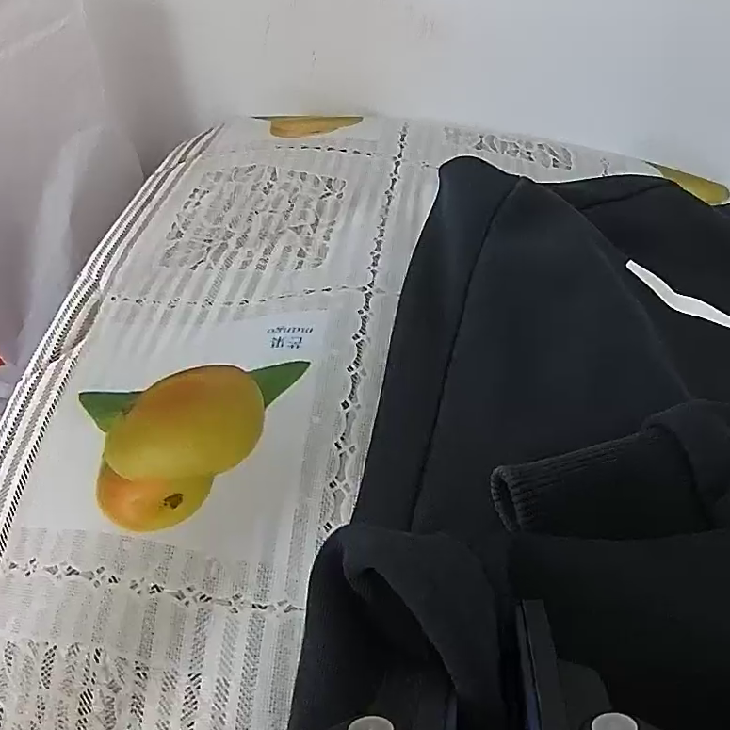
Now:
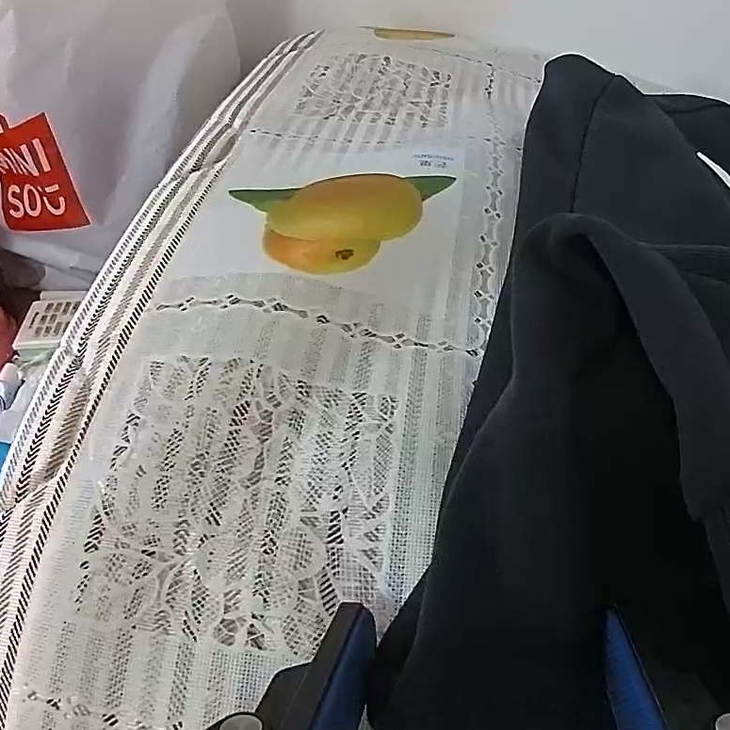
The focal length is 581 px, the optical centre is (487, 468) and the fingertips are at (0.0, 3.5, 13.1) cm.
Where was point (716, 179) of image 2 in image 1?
[647, 299]
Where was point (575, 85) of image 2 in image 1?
[469, 198]
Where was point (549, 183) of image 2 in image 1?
[419, 357]
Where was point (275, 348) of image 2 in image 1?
[110, 628]
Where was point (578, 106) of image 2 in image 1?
[469, 232]
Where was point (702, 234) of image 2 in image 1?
[610, 411]
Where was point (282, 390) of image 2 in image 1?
[120, 674]
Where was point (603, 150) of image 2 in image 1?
[491, 298]
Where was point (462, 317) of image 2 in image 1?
[305, 564]
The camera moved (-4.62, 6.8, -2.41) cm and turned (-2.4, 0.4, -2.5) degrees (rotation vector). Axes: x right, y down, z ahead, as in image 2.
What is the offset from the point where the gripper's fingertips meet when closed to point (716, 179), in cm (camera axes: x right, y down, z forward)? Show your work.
In image 1: (647, 299)
Lens distortion: too large to triangulate
Estimated depth ≈ 24.6 cm
Right of the camera ≈ 11.3 cm
Down from the camera ≈ -14.3 cm
Offset = (right, down, depth) - fingertips = (11.3, -14.3, 24.6) - (0.0, 3.5, 13.1) = (11.3, -17.8, 11.5) cm
Between the fingers? no
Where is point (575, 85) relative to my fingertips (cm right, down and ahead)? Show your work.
In image 1: (469, 198)
Lens distortion: too large to triangulate
Estimated depth ≈ 23.4 cm
Right of the camera ≈ 4.3 cm
Down from the camera ≈ -18.5 cm
Offset = (right, down, depth) - fingertips = (4.3, -18.5, 23.4) - (0.0, 3.5, 13.1) = (4.3, -22.0, 10.3) cm
Between the fingers? no
